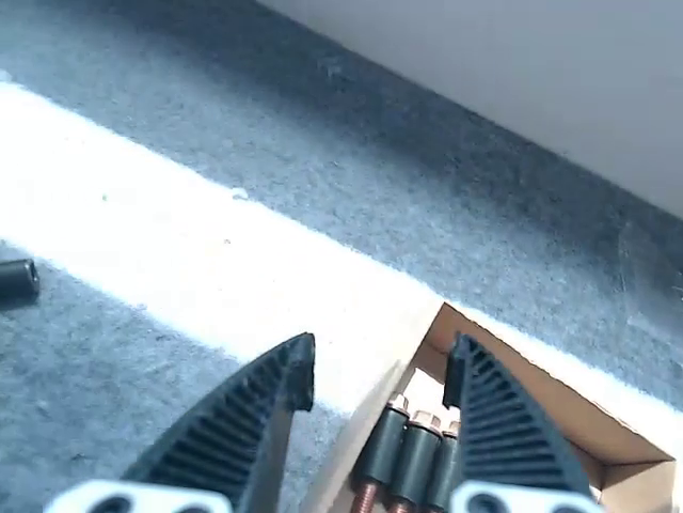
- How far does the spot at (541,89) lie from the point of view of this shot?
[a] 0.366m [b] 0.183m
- a
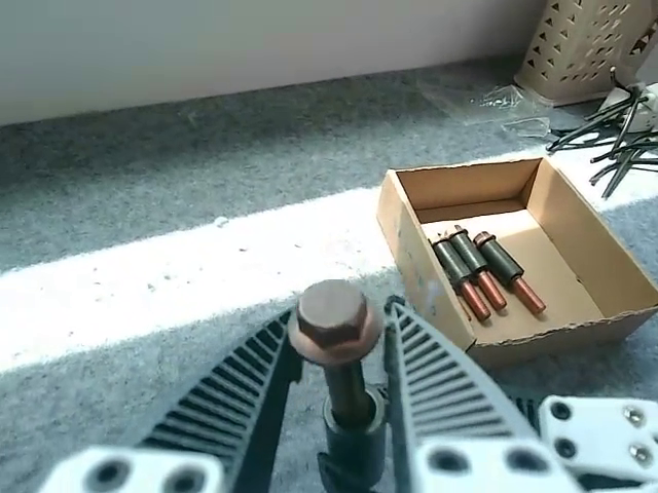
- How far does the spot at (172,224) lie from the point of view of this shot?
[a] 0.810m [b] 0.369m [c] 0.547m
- b
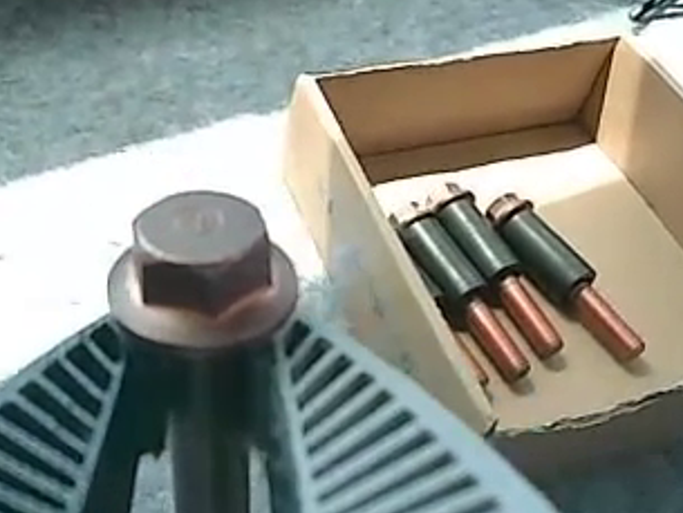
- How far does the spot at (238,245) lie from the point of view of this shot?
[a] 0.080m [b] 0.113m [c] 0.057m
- b
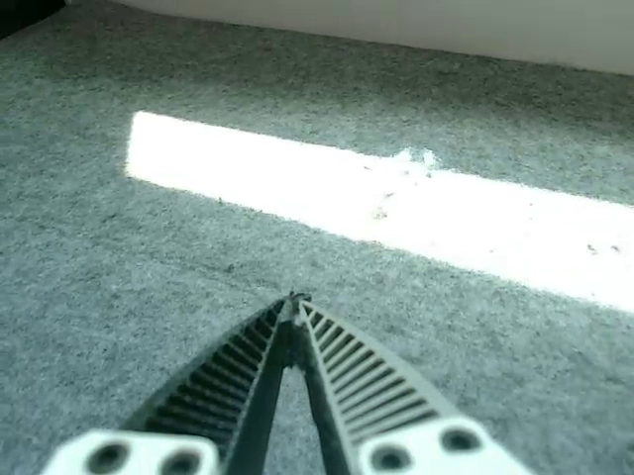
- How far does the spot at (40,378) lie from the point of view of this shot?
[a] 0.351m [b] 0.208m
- b
